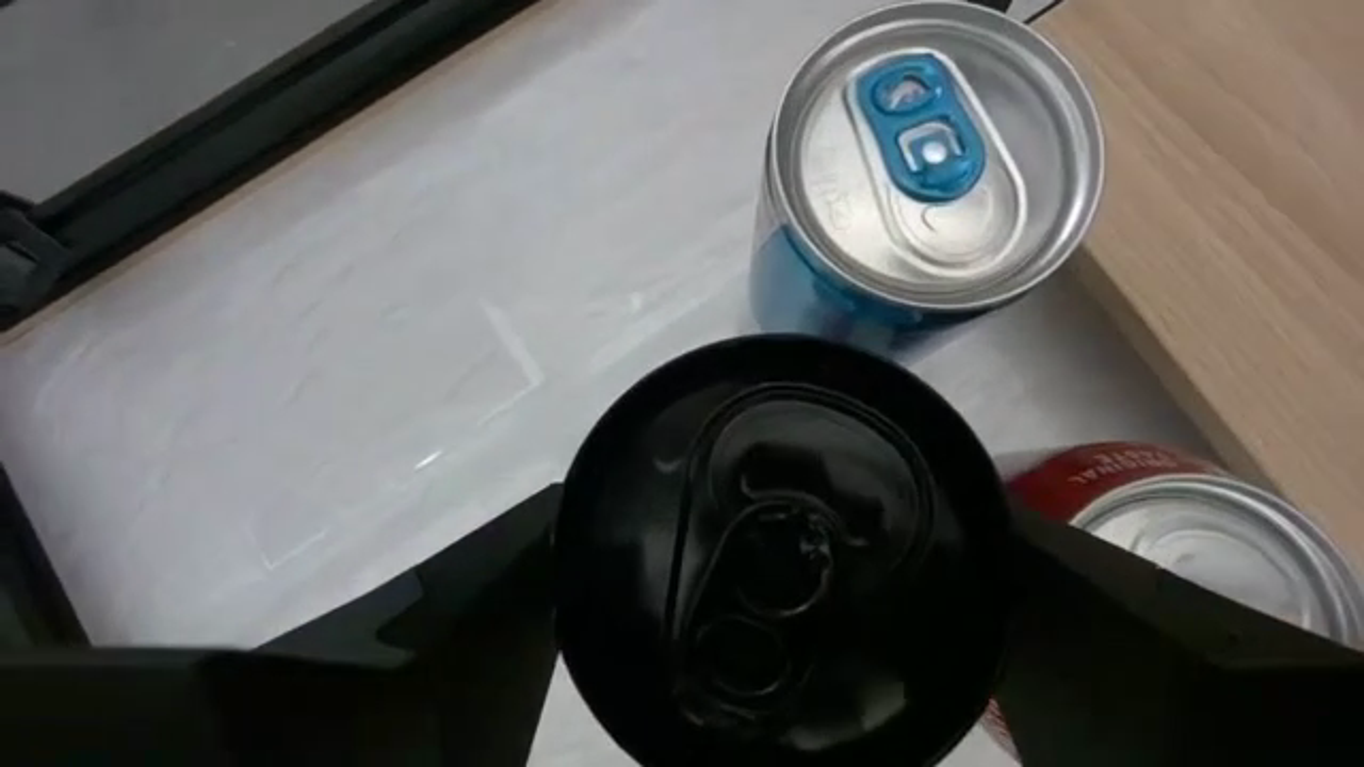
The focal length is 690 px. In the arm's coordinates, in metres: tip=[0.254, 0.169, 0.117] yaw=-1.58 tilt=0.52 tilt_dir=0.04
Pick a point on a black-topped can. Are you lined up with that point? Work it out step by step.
Black-topped can: pixel (778, 559)
Spot straight below the gripper: (751, 511)
Error right in the image ~ 0.002 m
Error up in the image ~ -0.006 m
Image right, in the arm's axes = (cos(yaw), sin(yaw)) = (cos(-1.58), sin(-1.58)) = (-0.009, -1.000)
Image up, in the arm's axes = (-sin(yaw), cos(yaw)) = (1.000, -0.009)
Move = error right * image right + error up * image up = 0.002 * (-0.009, -1.000) + (-0.006) * (1.000, -0.009) = (-0.006, -0.002) m
Goal = tip + move = (0.254, 0.169) + (-0.006, -0.002) = (0.248, 0.167) m
Length of the move = sqrt((-0.006)**2 + (-0.002)**2) = 0.006 m
Lined up (within 0.02 m)? 0.006 < 0.02, so yes
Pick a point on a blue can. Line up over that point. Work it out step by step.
Blue can: pixel (934, 158)
Spot straight below the gripper: (751, 511)
Error right in the image ~ 0.029 m
Error up in the image ~ 0.054 m
Image right, in the arm's axes = (cos(yaw), sin(yaw)) = (cos(-1.58), sin(-1.58)) = (-0.009, -1.000)
Image up, in the arm's axes = (-sin(yaw), cos(yaw)) = (1.000, -0.009)
Move = error right * image right + error up * image up = 0.029 * (-0.009, -1.000) + 0.054 * (1.000, -0.009) = (0.054, -0.029) m
Goal = tip + move = (0.254, 0.169) + (0.054, -0.029) = (0.308, 0.140) m
Length of the move = sqrt(0.054**2 + (-0.029)**2) = 0.061 m
Lined up already (within 0.02 m)? 0.061 >= 0.02, so no
